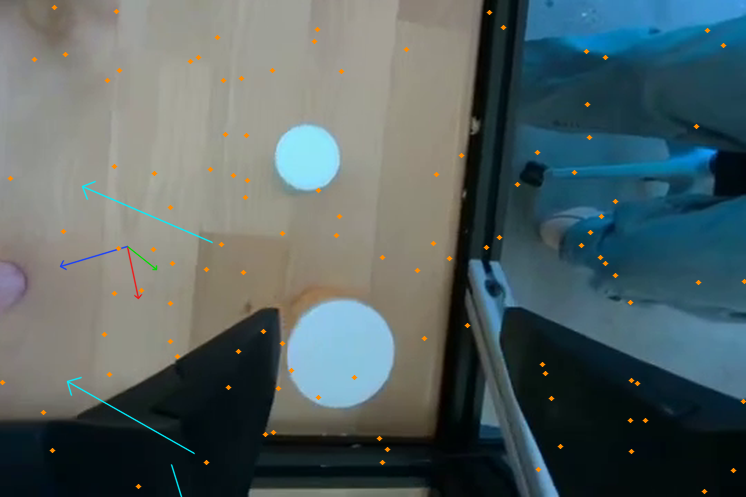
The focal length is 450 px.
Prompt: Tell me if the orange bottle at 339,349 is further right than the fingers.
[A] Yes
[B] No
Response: B

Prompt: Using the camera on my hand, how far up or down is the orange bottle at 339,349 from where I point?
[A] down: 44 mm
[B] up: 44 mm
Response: A

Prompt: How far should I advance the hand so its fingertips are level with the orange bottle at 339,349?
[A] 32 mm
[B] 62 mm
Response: B

